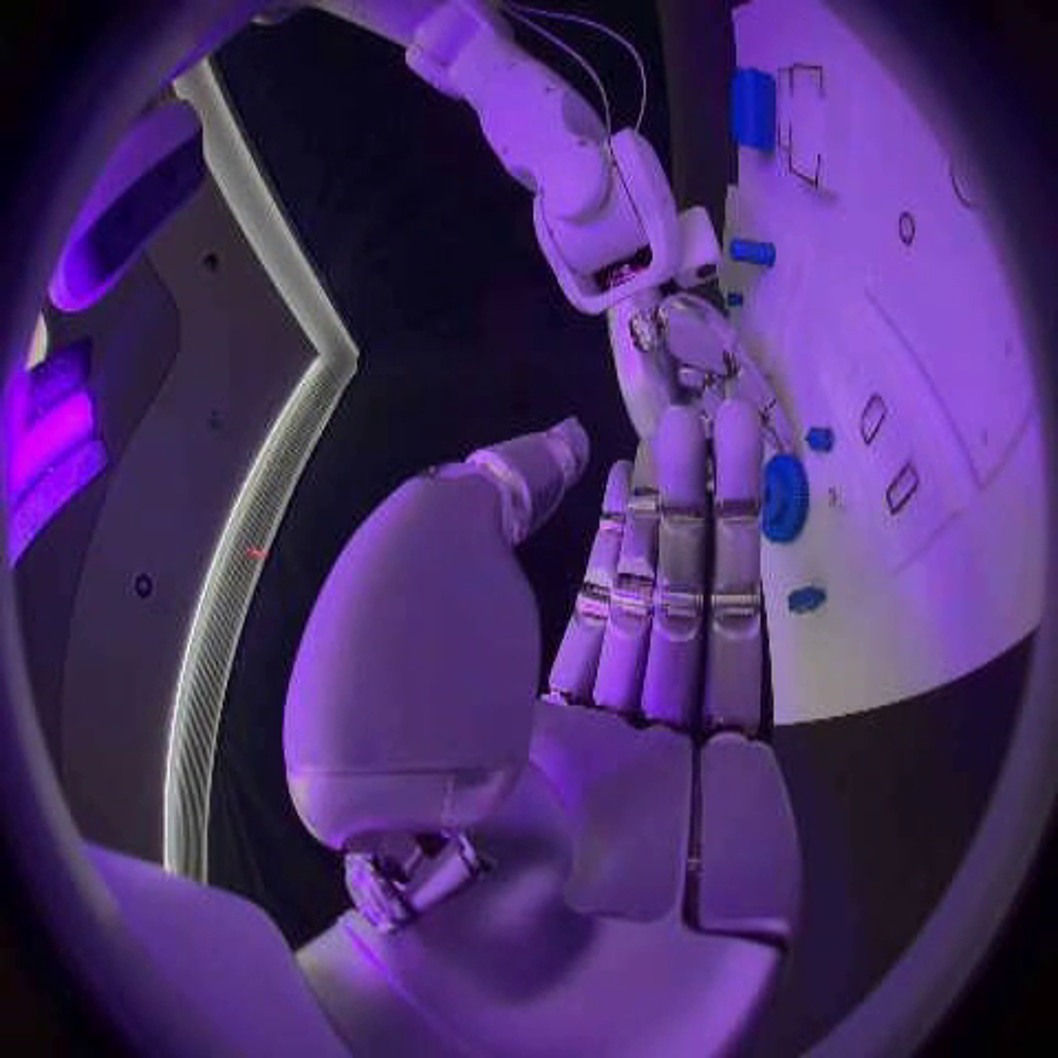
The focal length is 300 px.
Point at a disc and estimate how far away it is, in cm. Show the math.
Pixel: (785, 499)
Edges: (785, 455), (785, 543)
Span in the image = 543 - 455 = 88 px
Physical span: about 5.9 cm
Distance from the camera = focal length * physical span / span in the image = 300 * 5.9 / 88 = 20.1 cm
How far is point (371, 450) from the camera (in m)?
1.019
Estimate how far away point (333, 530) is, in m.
0.949
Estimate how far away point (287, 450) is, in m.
1.058
